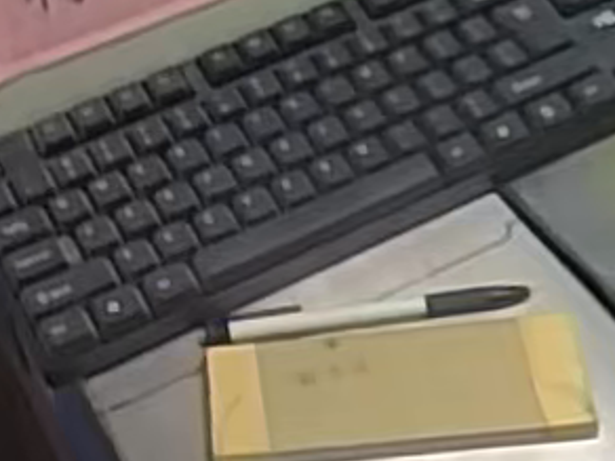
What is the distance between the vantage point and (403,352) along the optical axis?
0.617 meters

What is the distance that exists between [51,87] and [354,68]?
0.141m

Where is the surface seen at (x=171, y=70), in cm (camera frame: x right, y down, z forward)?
(-6.4, -7.5, 69.1)

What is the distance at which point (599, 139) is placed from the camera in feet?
2.229

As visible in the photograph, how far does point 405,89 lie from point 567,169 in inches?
3.24

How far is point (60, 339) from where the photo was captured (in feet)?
2.007

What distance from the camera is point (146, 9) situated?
0.682m

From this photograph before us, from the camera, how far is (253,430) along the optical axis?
60.0 centimetres

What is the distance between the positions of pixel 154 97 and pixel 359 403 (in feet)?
0.588

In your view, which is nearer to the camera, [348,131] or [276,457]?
[276,457]

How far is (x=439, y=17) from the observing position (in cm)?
70.5

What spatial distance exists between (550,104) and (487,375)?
14.1 centimetres

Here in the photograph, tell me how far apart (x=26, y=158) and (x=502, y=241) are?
21.8 cm

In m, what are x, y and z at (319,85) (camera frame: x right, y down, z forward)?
(0.005, -0.068, 0.684)

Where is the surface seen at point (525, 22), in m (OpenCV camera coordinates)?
(0.104, -0.100, 0.704)

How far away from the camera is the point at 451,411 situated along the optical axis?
598mm

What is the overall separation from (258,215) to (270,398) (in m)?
0.085

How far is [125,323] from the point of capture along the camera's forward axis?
61.4cm

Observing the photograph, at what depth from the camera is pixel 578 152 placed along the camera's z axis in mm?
677
